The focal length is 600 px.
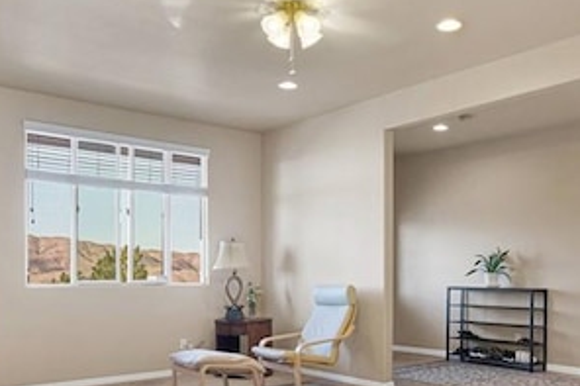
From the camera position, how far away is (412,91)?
16.8 ft

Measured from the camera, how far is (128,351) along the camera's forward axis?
5.76 m

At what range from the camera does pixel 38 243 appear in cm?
546

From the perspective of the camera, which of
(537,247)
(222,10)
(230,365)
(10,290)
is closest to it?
(222,10)

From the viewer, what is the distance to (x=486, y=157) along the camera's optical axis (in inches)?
266

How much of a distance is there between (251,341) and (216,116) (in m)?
2.28

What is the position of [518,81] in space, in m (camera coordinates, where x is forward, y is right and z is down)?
(4.25, 1.64, -0.79)

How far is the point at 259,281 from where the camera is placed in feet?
22.0

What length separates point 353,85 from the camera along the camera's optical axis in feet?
16.8

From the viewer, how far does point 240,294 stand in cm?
650

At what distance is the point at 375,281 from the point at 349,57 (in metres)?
1.99

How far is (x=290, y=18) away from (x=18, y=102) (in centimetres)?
305

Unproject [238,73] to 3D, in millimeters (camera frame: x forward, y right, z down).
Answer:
(4888, -380, -906)

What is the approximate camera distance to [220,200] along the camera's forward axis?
257 inches

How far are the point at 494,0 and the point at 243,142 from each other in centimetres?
375

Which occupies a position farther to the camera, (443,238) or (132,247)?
(443,238)

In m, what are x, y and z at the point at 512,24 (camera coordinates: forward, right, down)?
(3.78, 1.40, -1.04)

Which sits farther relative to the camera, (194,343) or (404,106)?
(194,343)

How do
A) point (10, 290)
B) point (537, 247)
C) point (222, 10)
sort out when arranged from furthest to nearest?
point (537, 247), point (10, 290), point (222, 10)

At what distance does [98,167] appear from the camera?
586 centimetres

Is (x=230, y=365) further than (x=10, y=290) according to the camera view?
No

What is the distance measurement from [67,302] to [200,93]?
2.19 m

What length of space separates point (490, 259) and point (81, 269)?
13.7ft
